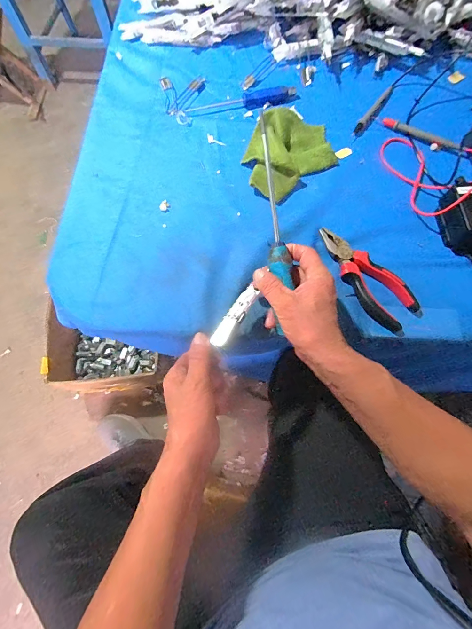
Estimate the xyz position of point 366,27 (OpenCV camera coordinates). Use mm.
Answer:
(223, -489, 540)

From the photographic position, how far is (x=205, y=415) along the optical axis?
31.5 centimetres

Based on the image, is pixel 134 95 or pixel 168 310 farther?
pixel 134 95

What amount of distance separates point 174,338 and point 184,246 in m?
0.131

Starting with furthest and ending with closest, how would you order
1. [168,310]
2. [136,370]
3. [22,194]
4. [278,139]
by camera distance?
[22,194], [136,370], [278,139], [168,310]

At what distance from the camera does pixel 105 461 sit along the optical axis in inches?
22.20

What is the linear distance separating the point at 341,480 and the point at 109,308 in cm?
41.5

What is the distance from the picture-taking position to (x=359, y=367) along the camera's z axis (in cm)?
31.0

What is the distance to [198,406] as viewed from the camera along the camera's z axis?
31.2 cm

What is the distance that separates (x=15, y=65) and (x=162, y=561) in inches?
74.23

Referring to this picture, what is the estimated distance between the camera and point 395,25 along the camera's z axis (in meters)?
0.529

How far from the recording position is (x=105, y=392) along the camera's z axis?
3.260 ft

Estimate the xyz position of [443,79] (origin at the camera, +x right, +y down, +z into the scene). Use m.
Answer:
(0.356, -0.403, 0.543)

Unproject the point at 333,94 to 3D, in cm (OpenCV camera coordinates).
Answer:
(16.7, -38.0, 54.5)

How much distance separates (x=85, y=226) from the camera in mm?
451

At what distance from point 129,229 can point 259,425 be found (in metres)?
0.720

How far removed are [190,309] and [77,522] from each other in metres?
0.373

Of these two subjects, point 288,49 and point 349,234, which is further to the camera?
point 288,49

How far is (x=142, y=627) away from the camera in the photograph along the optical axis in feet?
0.800

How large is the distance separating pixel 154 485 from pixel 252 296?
214 mm

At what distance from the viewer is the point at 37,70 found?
54.42 inches

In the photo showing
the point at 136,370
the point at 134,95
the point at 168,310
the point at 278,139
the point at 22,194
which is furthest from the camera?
the point at 22,194

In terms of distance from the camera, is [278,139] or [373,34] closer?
[278,139]
